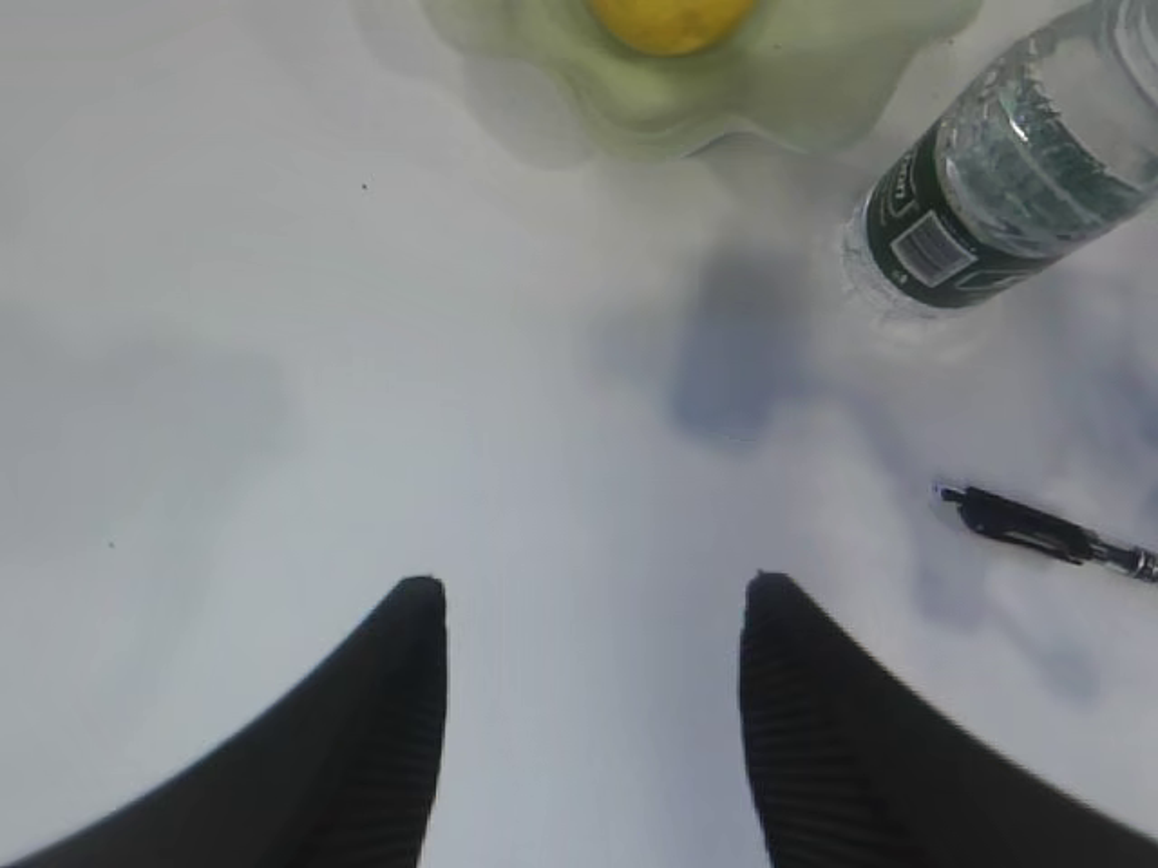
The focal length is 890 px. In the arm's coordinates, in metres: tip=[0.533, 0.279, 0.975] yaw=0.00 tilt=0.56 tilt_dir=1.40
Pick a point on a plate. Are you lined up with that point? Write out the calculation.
Plate: at (545, 100)
Going straight down, the gripper lands at: (527, 596)
Gap right in the image ~ 0.004 m
Gap up in the image ~ 0.196 m
Image right, in the arm's axes = (cos(yaw), sin(yaw)) = (cos(0.00), sin(0.00)) = (1.000, 0.000)
Image up, in the arm's axes = (-sin(yaw), cos(yaw)) = (0.000, 1.000)
Move = gap right * image right + gap up * image up = 0.004 * (1.000, 0.000) + 0.196 * (0.000, 1.000) = (0.004, 0.196) m
Target = tip + move = (0.533, 0.279) + (0.004, 0.196) = (0.537, 0.475) m
Distance to move = sqrt(0.004**2 + 0.196**2) = 0.196 m
Lined up (within 0.02 m)? 0.196 >= 0.02, so no
